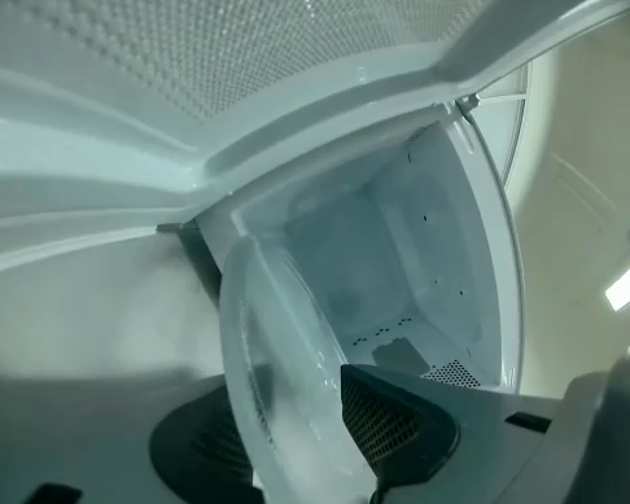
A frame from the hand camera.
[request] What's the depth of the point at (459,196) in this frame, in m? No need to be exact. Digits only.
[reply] 0.15
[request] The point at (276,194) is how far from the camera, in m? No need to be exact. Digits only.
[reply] 0.15
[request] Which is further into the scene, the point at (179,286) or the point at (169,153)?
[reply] point at (179,286)
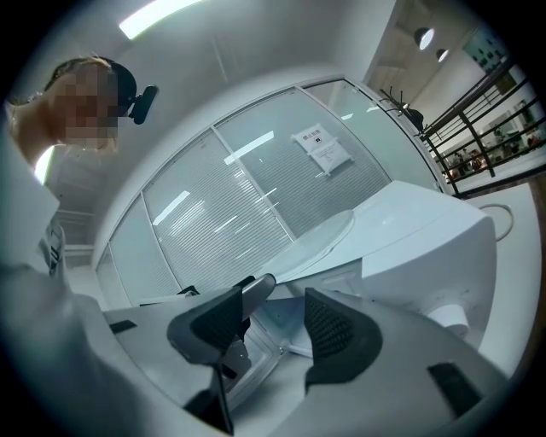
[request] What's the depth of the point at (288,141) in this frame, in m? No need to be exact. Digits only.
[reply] 1.01
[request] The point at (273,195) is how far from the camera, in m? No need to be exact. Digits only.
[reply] 0.97
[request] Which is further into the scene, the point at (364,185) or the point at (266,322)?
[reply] point at (364,185)
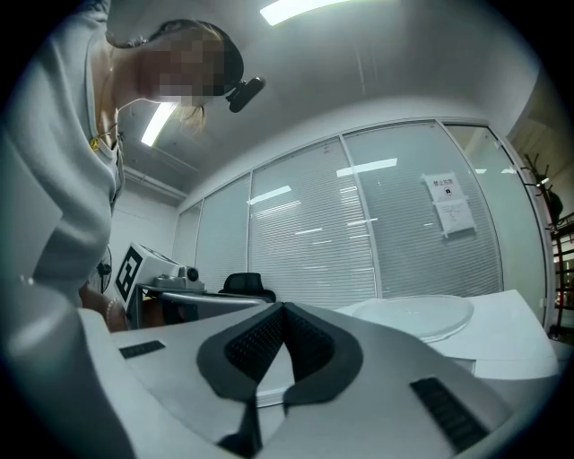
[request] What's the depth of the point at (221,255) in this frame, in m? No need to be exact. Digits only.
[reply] 1.45
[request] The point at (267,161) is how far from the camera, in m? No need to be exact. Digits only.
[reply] 1.46
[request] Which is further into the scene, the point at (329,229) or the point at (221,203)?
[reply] point at (221,203)
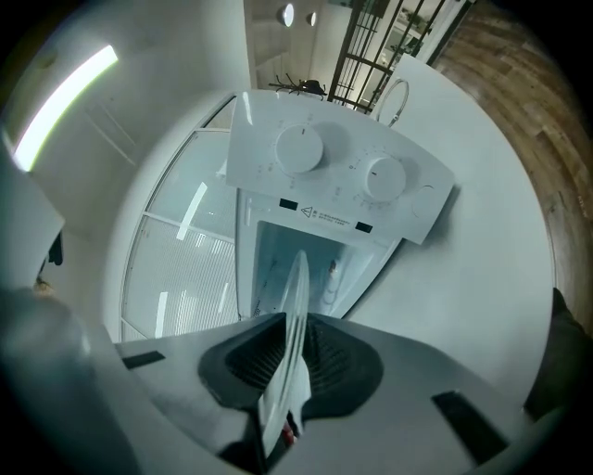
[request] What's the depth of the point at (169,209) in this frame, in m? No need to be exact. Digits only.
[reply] 0.96
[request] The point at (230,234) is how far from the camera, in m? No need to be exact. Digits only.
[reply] 0.98
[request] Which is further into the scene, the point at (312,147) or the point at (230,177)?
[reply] point at (230,177)
